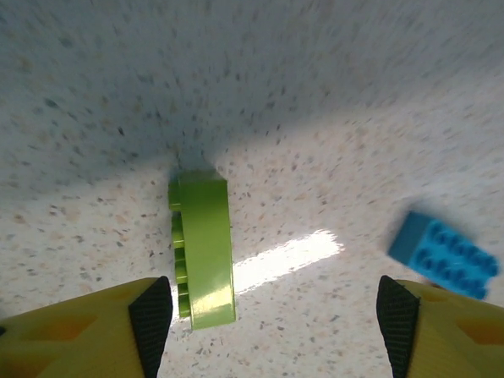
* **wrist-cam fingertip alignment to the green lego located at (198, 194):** Left: 0.031 metres, up: 0.006 metres
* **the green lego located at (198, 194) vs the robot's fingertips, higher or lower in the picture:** Higher
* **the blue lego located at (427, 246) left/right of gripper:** Right
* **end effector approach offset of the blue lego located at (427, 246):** 0.080 metres
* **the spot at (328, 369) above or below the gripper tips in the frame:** Below
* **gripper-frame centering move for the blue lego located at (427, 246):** Right: 0.086 metres, down: 0.047 metres
